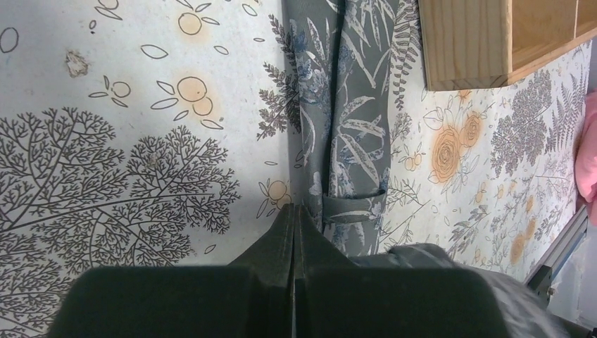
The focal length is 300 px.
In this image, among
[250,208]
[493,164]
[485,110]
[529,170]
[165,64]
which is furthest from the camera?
[529,170]

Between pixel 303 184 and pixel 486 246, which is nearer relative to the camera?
pixel 303 184

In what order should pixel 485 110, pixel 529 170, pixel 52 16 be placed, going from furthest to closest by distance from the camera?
pixel 529 170 → pixel 485 110 → pixel 52 16

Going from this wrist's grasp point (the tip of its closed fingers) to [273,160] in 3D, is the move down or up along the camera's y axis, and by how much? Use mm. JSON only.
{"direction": "up", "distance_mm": 24}

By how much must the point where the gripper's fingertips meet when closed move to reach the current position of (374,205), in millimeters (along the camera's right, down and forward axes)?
(43, -1, 16)

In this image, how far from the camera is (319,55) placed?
140mm

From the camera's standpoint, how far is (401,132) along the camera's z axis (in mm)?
199

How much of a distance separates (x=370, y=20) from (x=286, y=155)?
80 millimetres

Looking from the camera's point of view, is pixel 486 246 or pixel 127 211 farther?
pixel 486 246

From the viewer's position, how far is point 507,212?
1.070ft

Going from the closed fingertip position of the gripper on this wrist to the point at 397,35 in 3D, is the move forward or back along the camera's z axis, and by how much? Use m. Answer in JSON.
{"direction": "forward", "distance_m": 0.033}

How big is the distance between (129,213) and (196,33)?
2.85 inches

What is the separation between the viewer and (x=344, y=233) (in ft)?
0.525

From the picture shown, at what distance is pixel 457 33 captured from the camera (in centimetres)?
17.7

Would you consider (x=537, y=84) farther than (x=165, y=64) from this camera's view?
Yes

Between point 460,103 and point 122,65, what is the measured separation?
229 mm

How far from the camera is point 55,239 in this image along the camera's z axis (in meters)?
0.100

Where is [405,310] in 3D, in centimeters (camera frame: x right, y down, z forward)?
(1.1, 1.4, 3.1)

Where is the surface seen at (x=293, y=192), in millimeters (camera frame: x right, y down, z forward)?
(-3, 10, 154)

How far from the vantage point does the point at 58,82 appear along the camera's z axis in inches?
3.71

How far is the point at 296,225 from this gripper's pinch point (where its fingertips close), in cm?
3.7

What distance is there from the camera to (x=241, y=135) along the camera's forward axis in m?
0.133

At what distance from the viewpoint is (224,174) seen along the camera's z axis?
13.1cm

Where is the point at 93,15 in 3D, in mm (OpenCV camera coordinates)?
(-67, -51, 97)

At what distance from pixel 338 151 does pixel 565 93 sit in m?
0.404

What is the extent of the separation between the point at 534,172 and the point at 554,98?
0.092 metres

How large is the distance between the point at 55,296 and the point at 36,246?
1.9cm
